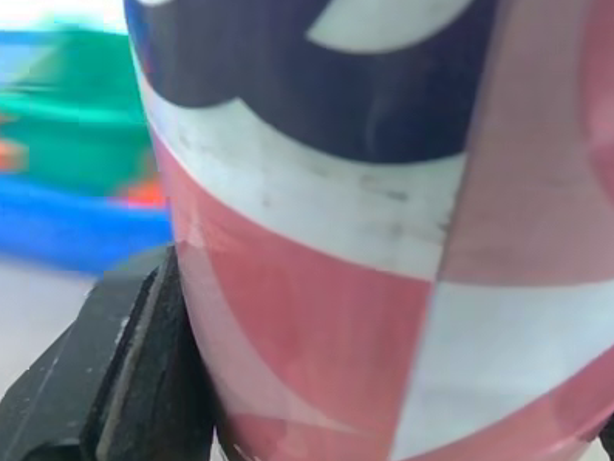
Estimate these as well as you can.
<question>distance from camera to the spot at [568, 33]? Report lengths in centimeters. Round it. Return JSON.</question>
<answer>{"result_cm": 4}</answer>
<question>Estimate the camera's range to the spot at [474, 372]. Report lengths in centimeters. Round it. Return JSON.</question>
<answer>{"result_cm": 6}</answer>
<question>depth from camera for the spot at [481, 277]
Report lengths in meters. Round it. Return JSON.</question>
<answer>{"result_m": 0.05}</answer>
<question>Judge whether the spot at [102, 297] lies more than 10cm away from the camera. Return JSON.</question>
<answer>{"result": false}</answer>
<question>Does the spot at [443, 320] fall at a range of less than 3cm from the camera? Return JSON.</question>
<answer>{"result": false}</answer>
